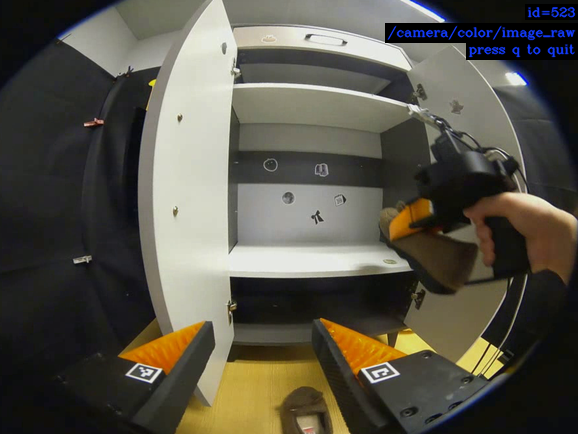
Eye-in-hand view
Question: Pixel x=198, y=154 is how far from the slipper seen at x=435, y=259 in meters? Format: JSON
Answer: {"result_m": 0.270}

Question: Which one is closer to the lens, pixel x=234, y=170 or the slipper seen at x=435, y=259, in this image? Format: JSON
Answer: {"result": "slipper seen at x=435, y=259"}

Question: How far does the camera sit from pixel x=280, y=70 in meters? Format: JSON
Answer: {"result_m": 0.516}

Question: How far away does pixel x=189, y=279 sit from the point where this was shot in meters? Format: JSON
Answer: {"result_m": 0.196}

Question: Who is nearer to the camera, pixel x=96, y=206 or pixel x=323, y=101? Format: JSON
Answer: {"result": "pixel x=323, y=101"}

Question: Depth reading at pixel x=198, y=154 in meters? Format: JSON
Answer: {"result_m": 0.222}

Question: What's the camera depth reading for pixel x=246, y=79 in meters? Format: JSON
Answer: {"result_m": 0.569}

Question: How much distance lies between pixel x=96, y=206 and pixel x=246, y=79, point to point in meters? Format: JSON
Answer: {"result_m": 0.858}

